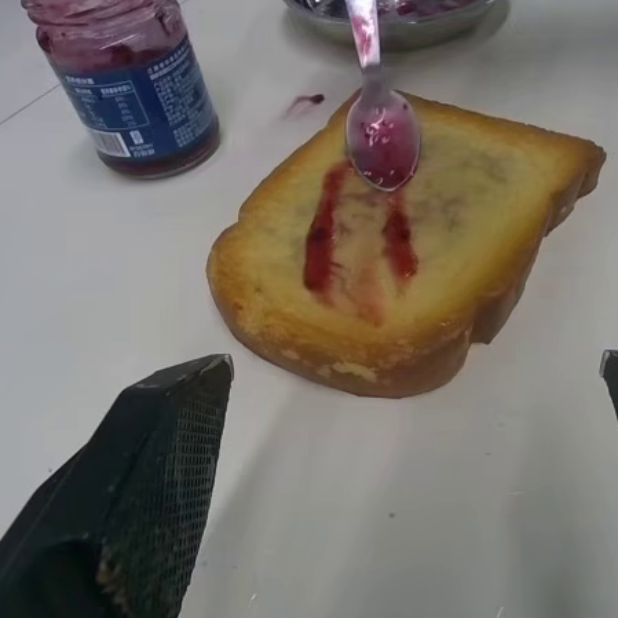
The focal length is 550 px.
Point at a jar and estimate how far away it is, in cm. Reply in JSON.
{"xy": [119, 51], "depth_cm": 20.7}
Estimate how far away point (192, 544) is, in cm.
8.1
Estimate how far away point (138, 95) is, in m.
0.220
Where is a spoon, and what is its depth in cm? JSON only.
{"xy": [381, 124], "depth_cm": 19.0}
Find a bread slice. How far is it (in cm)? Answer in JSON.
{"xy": [366, 307], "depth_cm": 16.8}
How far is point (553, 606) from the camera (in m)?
0.130
